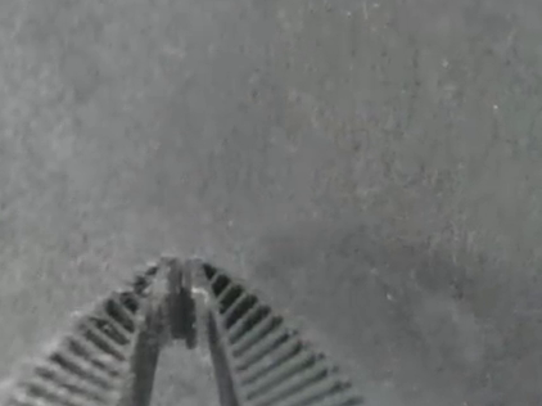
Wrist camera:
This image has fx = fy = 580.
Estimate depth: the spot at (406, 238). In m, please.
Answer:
0.148
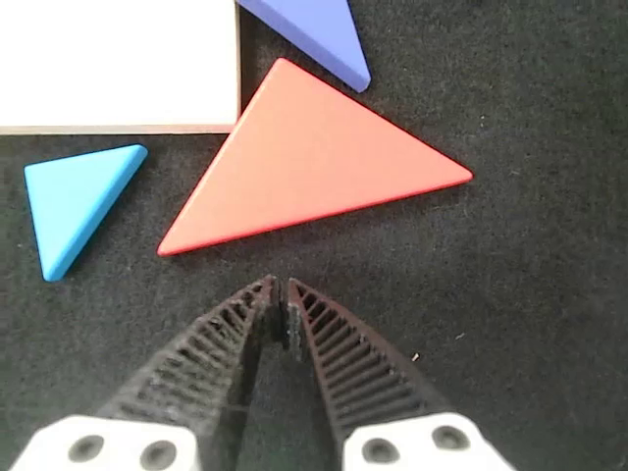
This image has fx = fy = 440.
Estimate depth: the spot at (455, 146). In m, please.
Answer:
0.140
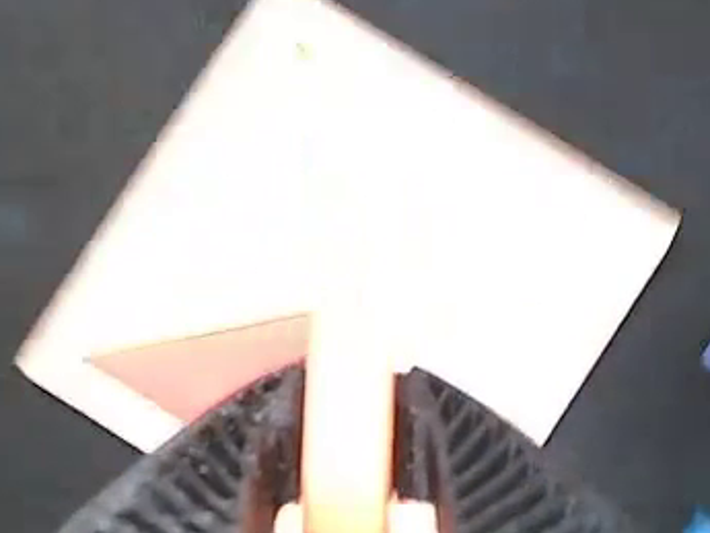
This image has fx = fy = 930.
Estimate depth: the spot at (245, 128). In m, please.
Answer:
0.236
